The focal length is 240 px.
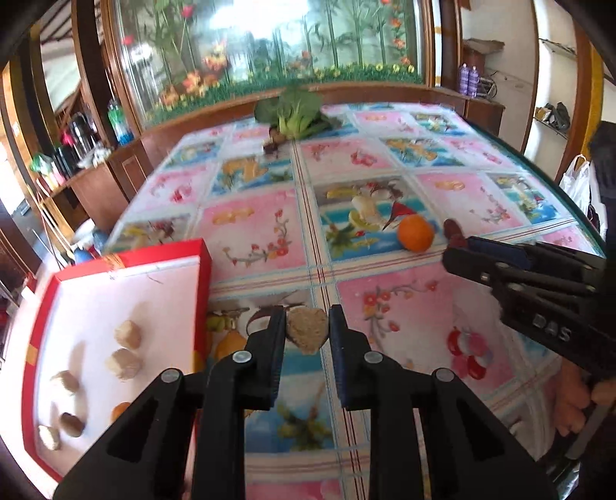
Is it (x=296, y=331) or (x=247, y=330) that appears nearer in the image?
(x=296, y=331)

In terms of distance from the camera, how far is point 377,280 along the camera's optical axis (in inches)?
7.51

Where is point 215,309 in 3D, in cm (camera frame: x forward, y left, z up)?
(18.9, 7.7, -4.7)

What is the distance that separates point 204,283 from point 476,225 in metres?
0.292

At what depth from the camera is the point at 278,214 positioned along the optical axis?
0.265 metres

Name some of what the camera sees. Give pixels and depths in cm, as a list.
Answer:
- red box (204, 265): 20.0 cm

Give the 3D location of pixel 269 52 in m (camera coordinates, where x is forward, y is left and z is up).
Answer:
(0.922, 0.192, 1.089)

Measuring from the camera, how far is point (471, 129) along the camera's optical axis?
1.457 feet

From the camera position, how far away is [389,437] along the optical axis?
4.3 centimetres

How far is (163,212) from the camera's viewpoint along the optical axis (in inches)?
11.95

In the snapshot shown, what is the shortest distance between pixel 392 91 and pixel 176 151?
4.003 feet

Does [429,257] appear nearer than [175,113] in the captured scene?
Yes

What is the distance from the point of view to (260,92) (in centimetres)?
104.3

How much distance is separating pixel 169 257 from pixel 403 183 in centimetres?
29.2

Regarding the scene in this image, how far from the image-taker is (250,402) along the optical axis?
0.062 metres

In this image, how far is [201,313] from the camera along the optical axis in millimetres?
167

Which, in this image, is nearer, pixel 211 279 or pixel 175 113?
pixel 211 279

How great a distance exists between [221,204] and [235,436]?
0.290 metres
